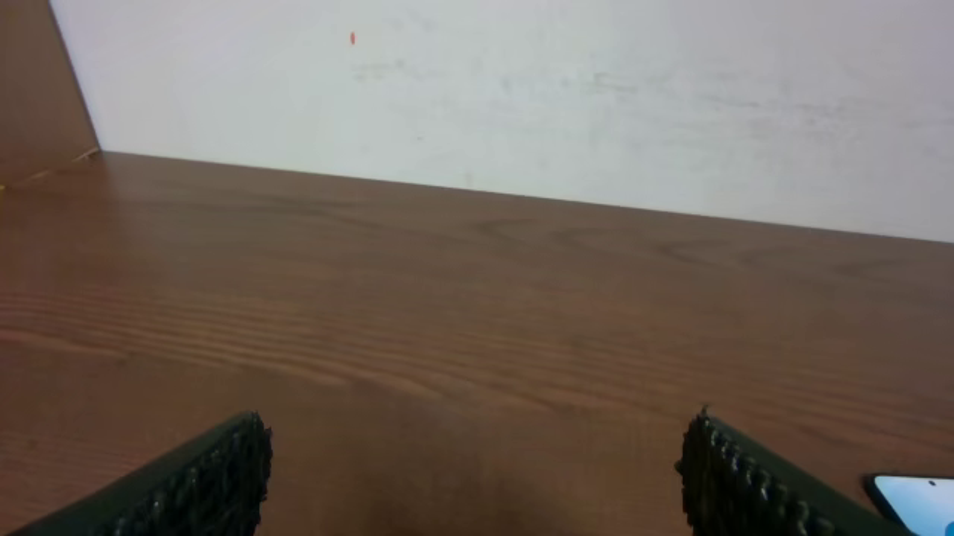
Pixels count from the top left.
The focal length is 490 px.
The phone closer than 20 cm to the fingertips? True or false? False.
